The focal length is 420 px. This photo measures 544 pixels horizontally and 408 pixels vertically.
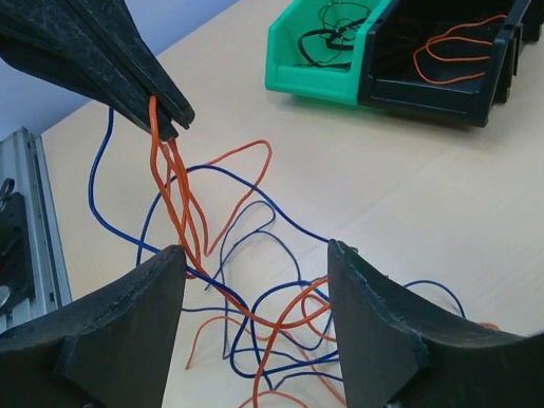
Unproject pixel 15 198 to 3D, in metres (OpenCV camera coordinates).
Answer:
(-0.354, -0.008, 0.569)

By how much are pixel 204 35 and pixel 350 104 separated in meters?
0.370

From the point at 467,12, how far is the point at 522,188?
23.3cm

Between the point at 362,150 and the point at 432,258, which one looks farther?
the point at 362,150

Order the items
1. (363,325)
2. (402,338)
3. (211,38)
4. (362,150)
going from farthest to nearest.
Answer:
(211,38), (362,150), (363,325), (402,338)

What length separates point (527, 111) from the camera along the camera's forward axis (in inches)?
14.30

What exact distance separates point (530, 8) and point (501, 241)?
0.225 m

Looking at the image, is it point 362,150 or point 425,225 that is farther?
point 362,150

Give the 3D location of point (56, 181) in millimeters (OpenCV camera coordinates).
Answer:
(-301, -32, 579)

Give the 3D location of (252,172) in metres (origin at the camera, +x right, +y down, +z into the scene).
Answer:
(-0.020, -0.033, 0.442)

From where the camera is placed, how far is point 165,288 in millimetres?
120

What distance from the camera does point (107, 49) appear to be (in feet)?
0.401

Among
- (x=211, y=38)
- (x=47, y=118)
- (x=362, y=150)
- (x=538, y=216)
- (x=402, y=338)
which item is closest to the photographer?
(x=402, y=338)

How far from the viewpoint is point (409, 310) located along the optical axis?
0.085 metres

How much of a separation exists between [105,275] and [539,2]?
48.9 centimetres

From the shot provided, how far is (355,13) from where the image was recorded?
1.681ft

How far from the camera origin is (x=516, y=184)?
12.86 inches

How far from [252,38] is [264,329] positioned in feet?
1.464

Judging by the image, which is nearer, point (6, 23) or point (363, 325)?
point (363, 325)

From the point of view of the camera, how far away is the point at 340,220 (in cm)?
36.7

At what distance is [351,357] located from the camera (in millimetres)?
110

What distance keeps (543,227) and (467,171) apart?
74 mm

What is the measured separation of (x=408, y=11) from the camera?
41.6cm
